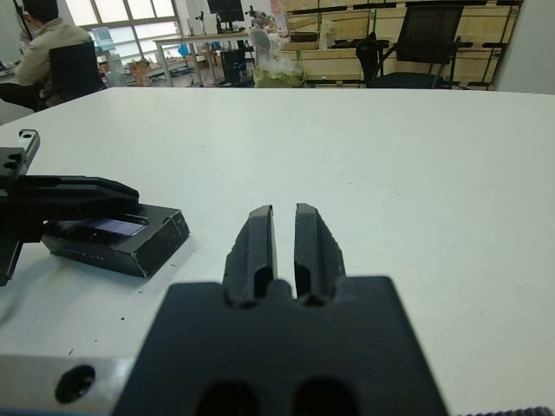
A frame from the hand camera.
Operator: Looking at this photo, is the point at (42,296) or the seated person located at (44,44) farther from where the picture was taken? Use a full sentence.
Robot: Out of the point at (42,296) and the seated person located at (44,44), the one further from the camera is the seated person located at (44,44).
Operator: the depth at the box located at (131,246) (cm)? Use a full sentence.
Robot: The box located at (131,246) appears at a camera distance of 18.2 cm.
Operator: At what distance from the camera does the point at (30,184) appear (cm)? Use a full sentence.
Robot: In camera coordinates, the point at (30,184) has a depth of 18.7 cm.
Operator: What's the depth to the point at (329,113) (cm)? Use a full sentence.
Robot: From the lens, the point at (329,113) is about 48.4 cm away.
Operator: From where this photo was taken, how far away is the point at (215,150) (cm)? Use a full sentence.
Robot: In camera coordinates, the point at (215,150) has a depth of 37.5 cm.
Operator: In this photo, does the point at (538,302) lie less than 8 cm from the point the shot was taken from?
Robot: No
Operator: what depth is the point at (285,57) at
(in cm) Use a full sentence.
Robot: The point at (285,57) has a depth from the camera of 250.8 cm.
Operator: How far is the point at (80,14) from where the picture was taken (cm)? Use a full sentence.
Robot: The z-distance from the camera to the point at (80,14) is 338.6 cm.
